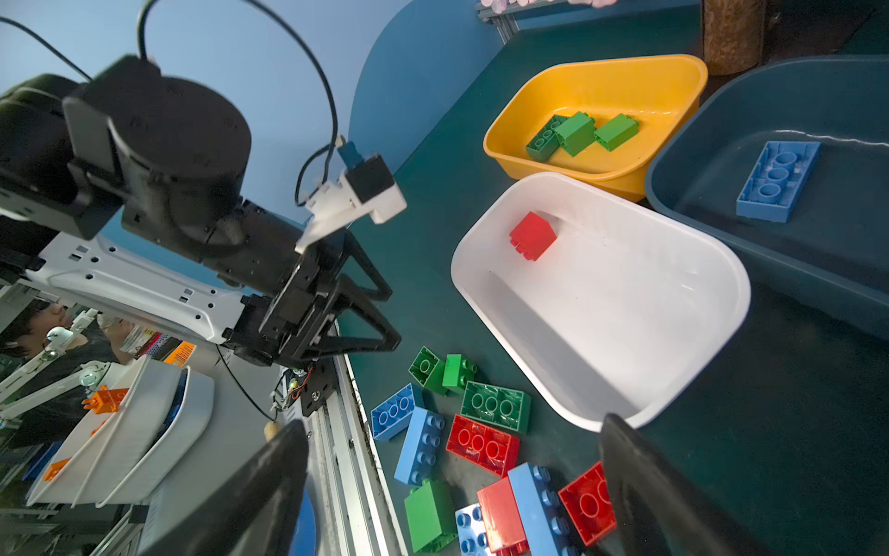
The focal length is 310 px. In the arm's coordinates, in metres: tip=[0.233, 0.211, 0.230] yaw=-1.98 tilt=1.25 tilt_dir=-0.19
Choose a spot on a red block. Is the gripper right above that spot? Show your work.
Red block: pixel (585, 496)
Where the gripper would land: (596, 495)
Error right in the picture ≈ -0.008 m
Error up in the picture ≈ 0.000 m
Picture right, in the arm's axes = (cos(yaw), sin(yaw)) = (cos(-1.98), sin(-1.98)) = (-0.398, -0.917)
Picture up, in the arm's axes = (-sin(yaw), cos(yaw)) = (0.917, -0.398)
Move = error right · picture right + error up · picture up = -0.008 · (-0.398, -0.917) + 0.000 · (0.917, -0.398) = (0.003, 0.007) m
New position = tip + move = (0.233, 0.211) + (0.003, 0.007) = (0.236, 0.218) m
Length of the move = √(0.003² + 0.007²) = 0.008 m
Lined up (within 0.02 m)? 0.008 < 0.02, so yes
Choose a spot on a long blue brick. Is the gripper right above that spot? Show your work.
Long blue brick: pixel (427, 423)
Where the gripper would land: (596, 495)
Error right in the picture ≈ -0.147 m
Error up in the picture ≈ 0.064 m
Picture right, in the arm's axes = (cos(yaw), sin(yaw)) = (cos(-1.98), sin(-1.98)) = (-0.398, -0.917)
Picture up, in the arm's axes = (-sin(yaw), cos(yaw)) = (0.917, -0.398)
Move = error right · picture right + error up · picture up = -0.147 · (-0.398, -0.917) + 0.064 · (0.917, -0.398) = (0.117, 0.109) m
New position = tip + move = (0.233, 0.211) + (0.117, 0.109) = (0.350, 0.320) m
Length of the move = √(0.117² + 0.109²) = 0.160 m
Lined up (within 0.02 m)? 0.160 ≥ 0.02, so no
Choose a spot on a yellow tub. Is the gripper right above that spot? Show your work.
Yellow tub: pixel (649, 87)
Where the gripper would land: (596, 495)
Error right in the picture ≈ 0.180 m
Error up in the picture ≈ 0.357 m
Picture right, in the arm's axes = (cos(yaw), sin(yaw)) = (cos(-1.98), sin(-1.98)) = (-0.398, -0.917)
Picture up, in the arm's axes = (-sin(yaw), cos(yaw)) = (0.917, -0.398)
Move = error right · picture right + error up · picture up = 0.180 · (-0.398, -0.917) + 0.357 · (0.917, -0.398) = (0.256, -0.307) m
New position = tip + move = (0.233, 0.211) + (0.256, -0.307) = (0.489, -0.096) m
Length of the move = √(0.256² + (-0.307)²) = 0.400 m
Lined up (within 0.02 m)? 0.400 ≥ 0.02, so no
